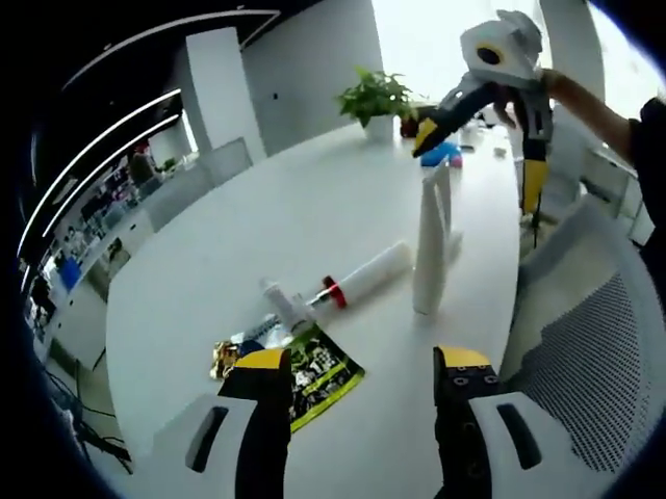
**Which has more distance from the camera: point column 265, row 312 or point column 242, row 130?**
Point column 242, row 130

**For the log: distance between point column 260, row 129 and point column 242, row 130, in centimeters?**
About 74.3 centimeters

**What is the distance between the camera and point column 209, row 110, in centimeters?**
About 162.2 centimeters

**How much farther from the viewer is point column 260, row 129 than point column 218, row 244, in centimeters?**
About 224.9 centimeters

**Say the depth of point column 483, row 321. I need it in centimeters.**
About 23.0 centimeters

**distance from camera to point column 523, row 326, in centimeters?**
About 21.3 centimeters

